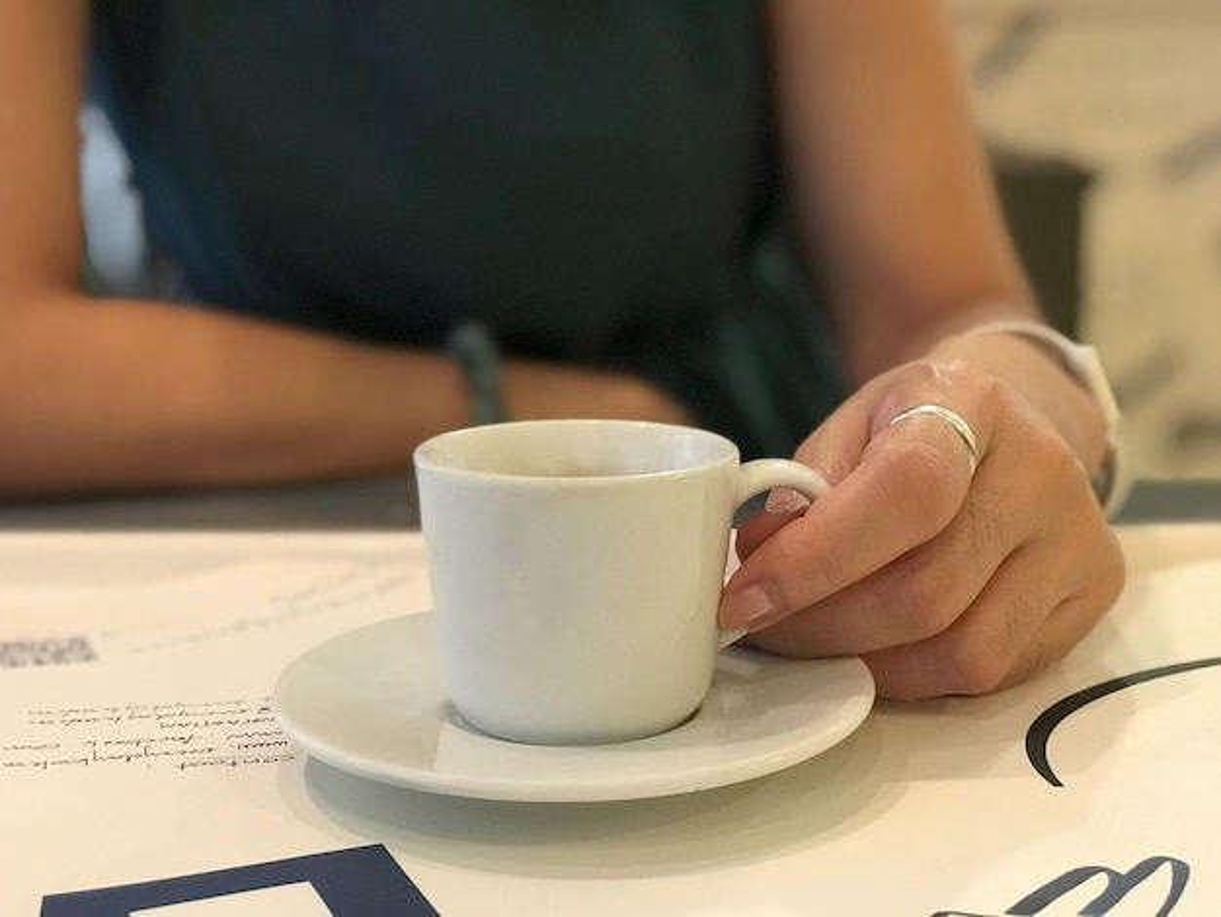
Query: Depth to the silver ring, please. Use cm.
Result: 44.8 cm.
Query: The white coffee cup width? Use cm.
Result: 7.5 cm.
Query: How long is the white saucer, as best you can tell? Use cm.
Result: 11.8 cm.
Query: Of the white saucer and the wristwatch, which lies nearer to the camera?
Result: The white saucer.
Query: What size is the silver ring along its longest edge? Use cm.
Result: 1.8 cm.
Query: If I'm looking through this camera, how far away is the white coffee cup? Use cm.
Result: 40.7 cm.
